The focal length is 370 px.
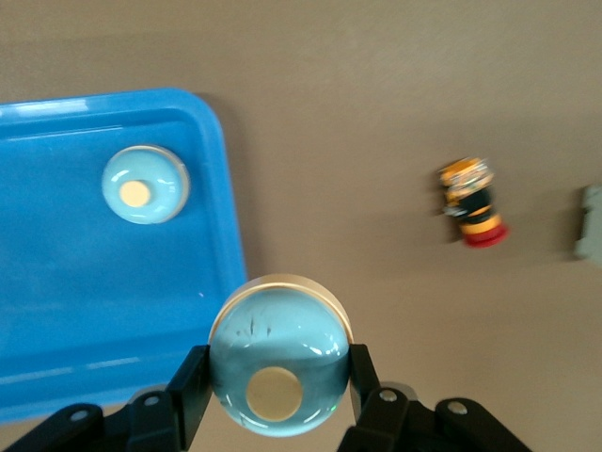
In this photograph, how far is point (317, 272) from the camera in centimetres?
34.9

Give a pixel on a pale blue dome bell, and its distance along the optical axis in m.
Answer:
(279, 363), 0.130 m

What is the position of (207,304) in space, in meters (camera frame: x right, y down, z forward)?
(-0.090, 0.073, 0.343)

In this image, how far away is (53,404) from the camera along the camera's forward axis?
324mm

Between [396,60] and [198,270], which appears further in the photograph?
[198,270]

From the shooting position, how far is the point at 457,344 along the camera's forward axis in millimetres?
398

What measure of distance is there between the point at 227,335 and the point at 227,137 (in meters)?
0.20

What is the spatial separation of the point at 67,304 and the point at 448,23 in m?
0.41

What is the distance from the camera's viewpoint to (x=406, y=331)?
38.4cm

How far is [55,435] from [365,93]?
29.1 centimetres

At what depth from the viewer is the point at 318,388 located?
5.22 inches

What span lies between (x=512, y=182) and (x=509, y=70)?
0.10m

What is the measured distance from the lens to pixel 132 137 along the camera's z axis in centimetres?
28.9

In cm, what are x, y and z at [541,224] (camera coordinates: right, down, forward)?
(23.9, -0.3, 36.2)

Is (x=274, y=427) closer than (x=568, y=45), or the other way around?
(x=274, y=427)

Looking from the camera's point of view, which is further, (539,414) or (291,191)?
(539,414)

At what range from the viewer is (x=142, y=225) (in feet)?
1.02

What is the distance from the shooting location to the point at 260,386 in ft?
0.42
